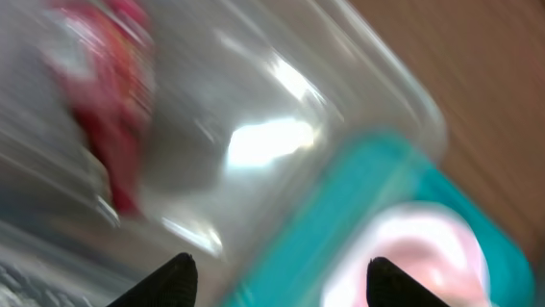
Between the point at (260, 26) and the point at (515, 258), the one more in the foreground is the point at (260, 26).
The point at (2, 241) sits 22.1 cm from the camera.
Looking through the camera, the point at (376, 270) is about 8.7 cm away.
